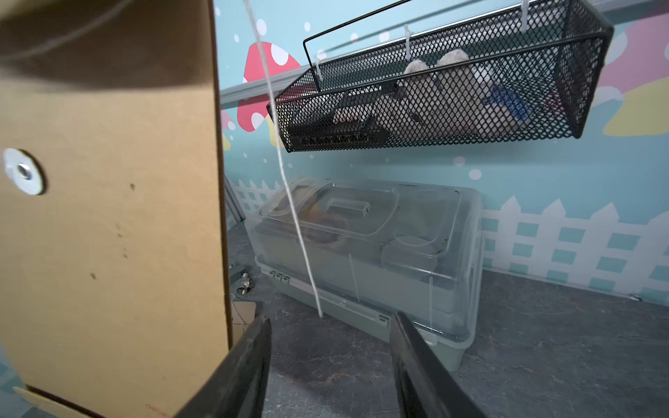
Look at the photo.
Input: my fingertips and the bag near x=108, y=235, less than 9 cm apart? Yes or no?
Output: No
